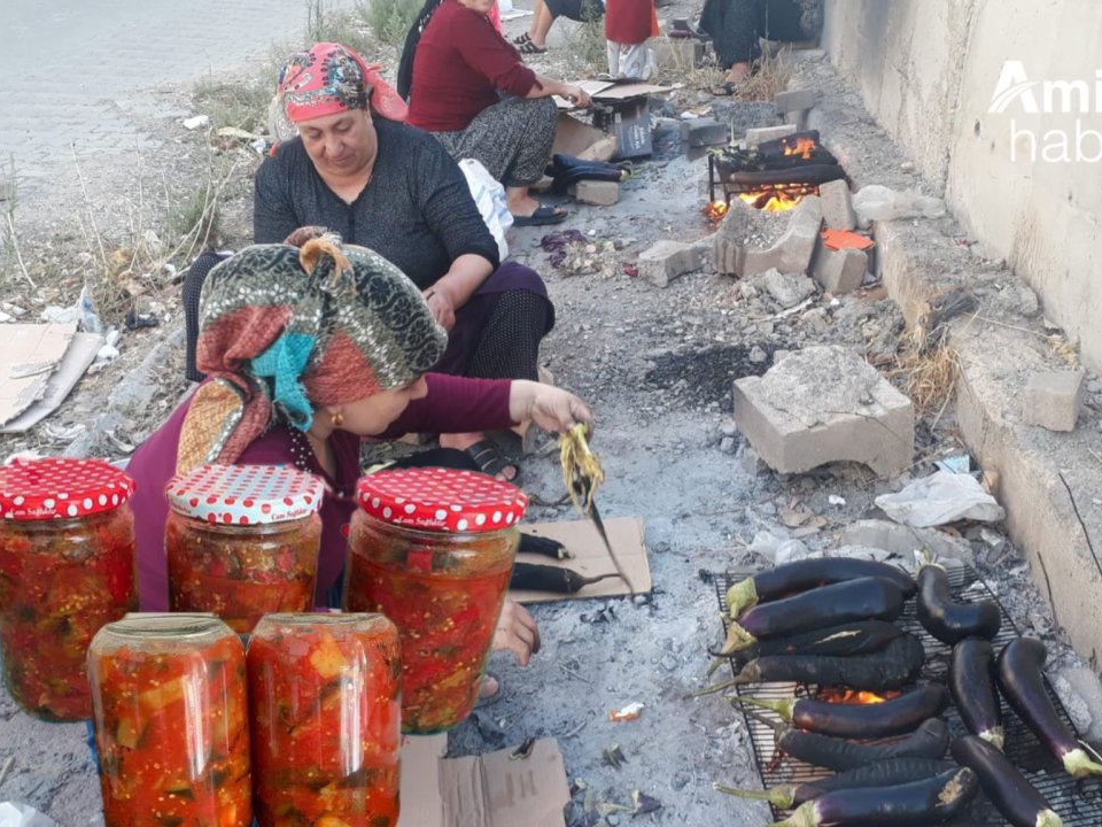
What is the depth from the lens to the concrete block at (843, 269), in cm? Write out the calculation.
Opposite edges: (810, 269), (868, 269)
Physical size parallel to the image plane ≈ 29.0 cm
Size in pixels = 868 - 810 = 58 px
Focal length ≈ 1160 px
Depth = focal length * physical size / size in pixels = 1160 * 29.0 / 58 = 580.0 cm
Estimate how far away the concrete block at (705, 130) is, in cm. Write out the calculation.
Opposite edges: (681, 132), (729, 132)
Physical size parallel to the image plane ≈ 34.4 cm
Size in pixels = 729 - 681 = 48 px
Depth = focal length * physical size / size in pixels = 1160 * 34.4 / 48 = 831.3 cm
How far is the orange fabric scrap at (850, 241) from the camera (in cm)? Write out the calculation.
Opposite edges: (822, 239), (872, 240)
Physical size parallel to the image plane ≈ 26.2 cm
Size in pixels = sqrt((872 - 822)^2 + (240 - 239)^2) = 50 px
Depth = focal length * physical size / size in pixels = 1160 * 26.2 / 50 = 607.8 cm
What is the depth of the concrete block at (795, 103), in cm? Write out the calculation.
Opposite edges: (774, 103), (816, 95)
Physical size parallel to the image plane ≈ 32.2 cm
Size in pixels = sqrt((816 - 774)^2 + (103 - 95)^2) = 43 px
Depth = focal length * physical size / size in pixels = 1160 * 32.2 / 43 = 868.7 cm
